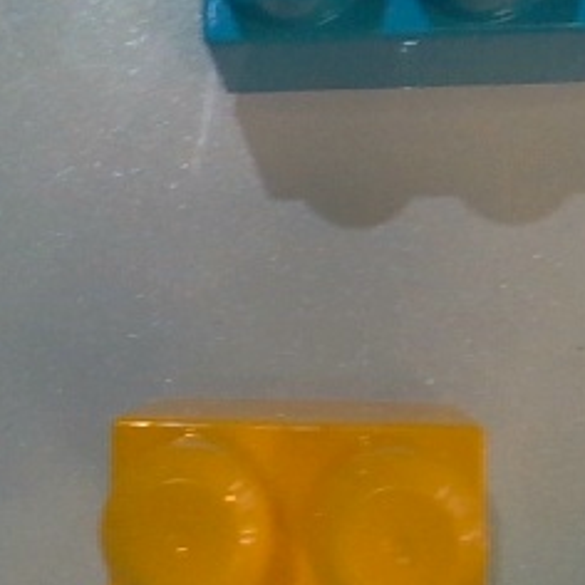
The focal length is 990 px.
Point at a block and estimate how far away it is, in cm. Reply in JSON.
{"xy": [348, 509], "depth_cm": 14.2}
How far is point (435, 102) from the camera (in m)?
0.205
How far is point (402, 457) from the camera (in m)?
0.144
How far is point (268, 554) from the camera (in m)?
0.145
